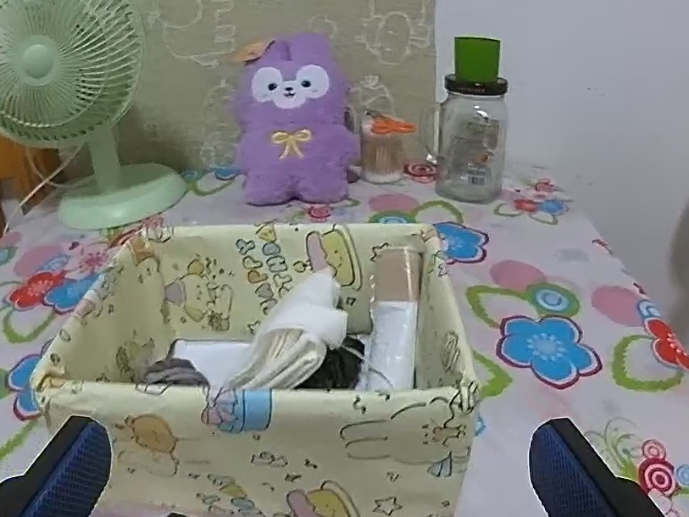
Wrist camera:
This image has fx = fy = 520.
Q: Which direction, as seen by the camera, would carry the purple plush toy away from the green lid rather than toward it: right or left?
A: left
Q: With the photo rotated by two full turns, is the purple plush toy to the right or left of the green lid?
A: left
